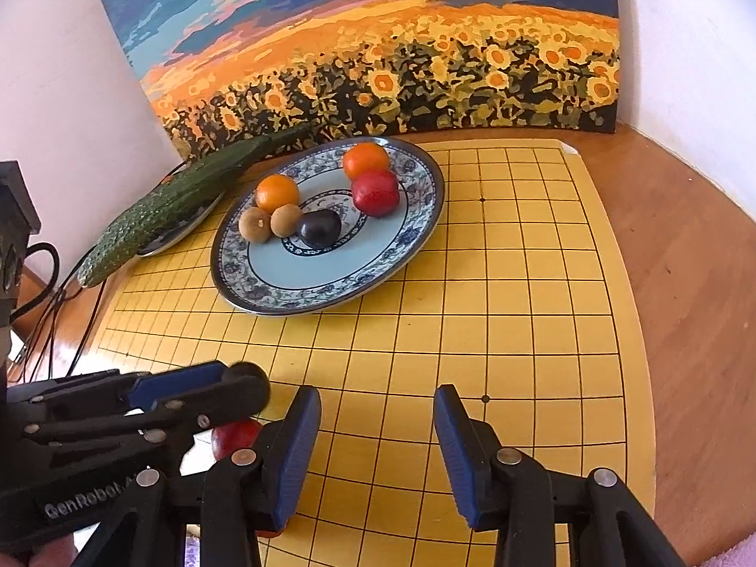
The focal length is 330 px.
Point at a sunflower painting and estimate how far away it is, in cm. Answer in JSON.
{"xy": [241, 41], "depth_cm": 21.8}
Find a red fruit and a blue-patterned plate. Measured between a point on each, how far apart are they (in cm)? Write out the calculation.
Red fruit: at (376, 188), depth ≈ 19.7 cm
Blue-patterned plate: at (274, 278), depth ≈ 21.2 cm
Difference across the image ≈ 8.7 cm
Depth difference = 21.2 − 19.7 = 1.5 cm
Straight-line distance = √(difference across the image² + depth difference²) = √(8.7² + 1.5²) = 8.8 cm
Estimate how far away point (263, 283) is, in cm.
21.1
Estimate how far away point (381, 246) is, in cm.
20.2
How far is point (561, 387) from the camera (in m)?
0.136
